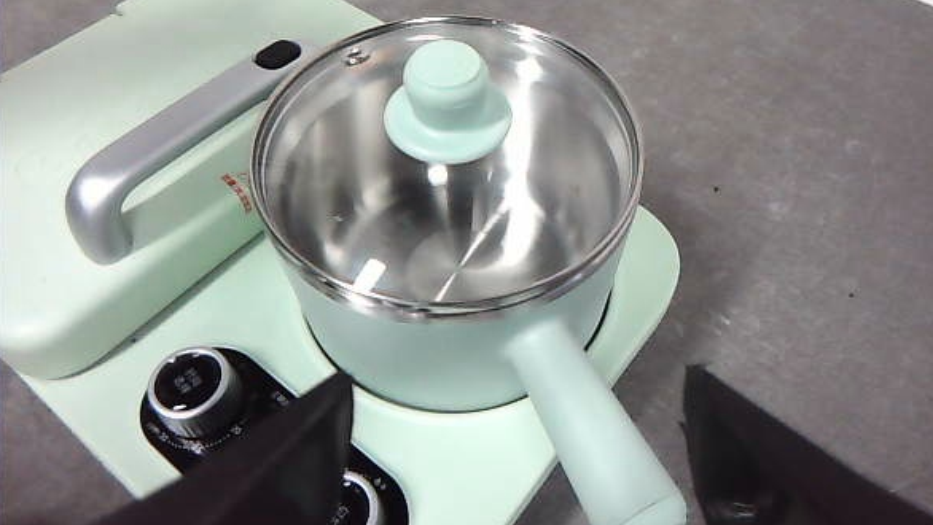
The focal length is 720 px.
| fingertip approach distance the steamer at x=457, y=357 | 5.1 in |
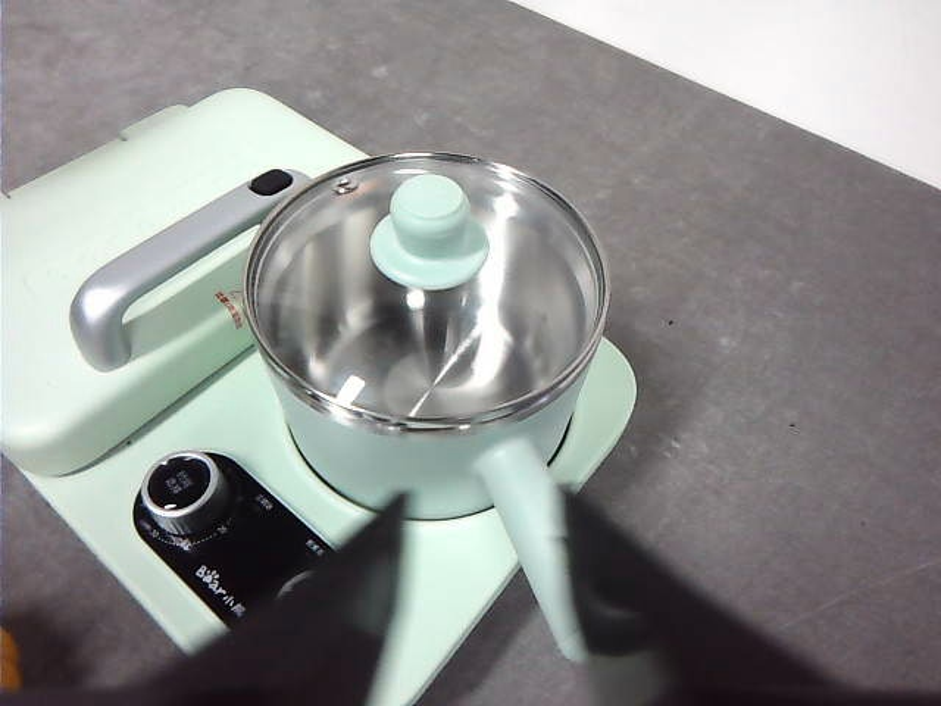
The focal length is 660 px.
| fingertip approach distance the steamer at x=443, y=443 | 4.8 in |
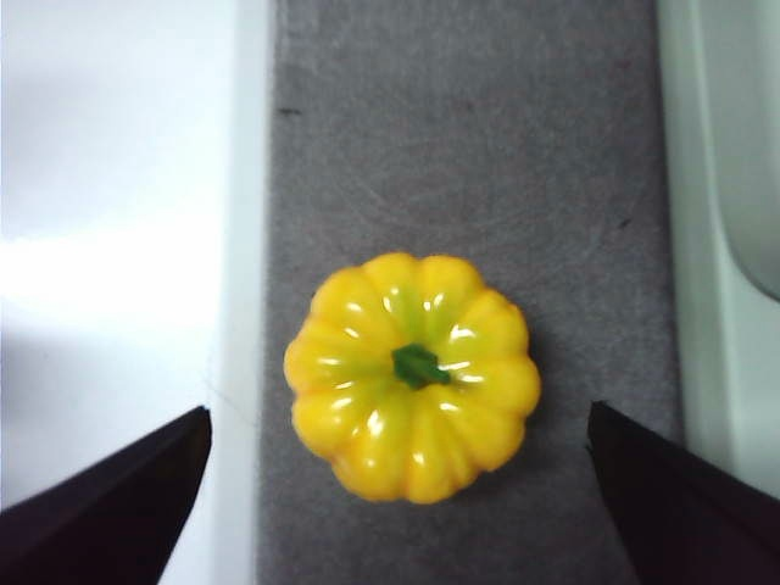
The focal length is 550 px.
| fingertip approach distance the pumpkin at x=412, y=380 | 1.4 in |
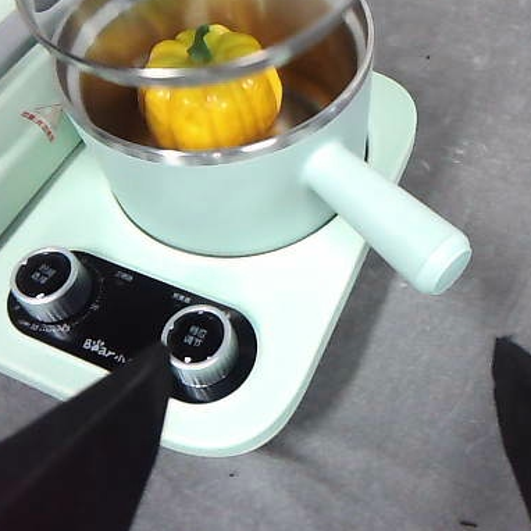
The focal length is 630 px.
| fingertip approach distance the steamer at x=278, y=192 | 6.9 in |
